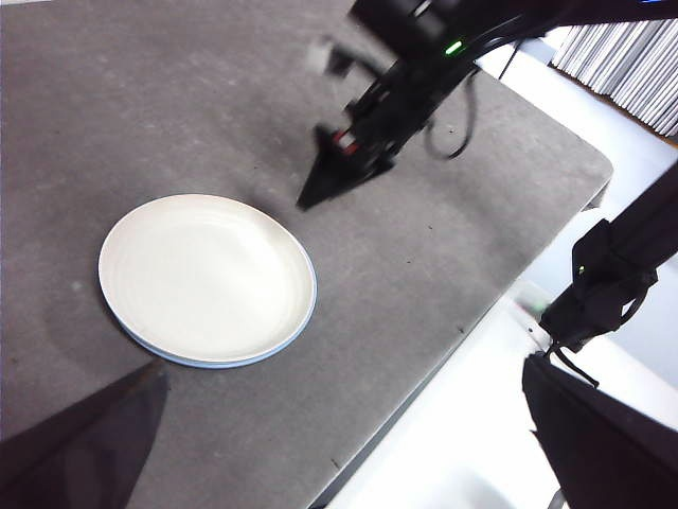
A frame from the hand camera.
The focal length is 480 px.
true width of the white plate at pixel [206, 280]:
0.21 metres
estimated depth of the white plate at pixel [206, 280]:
0.49 metres
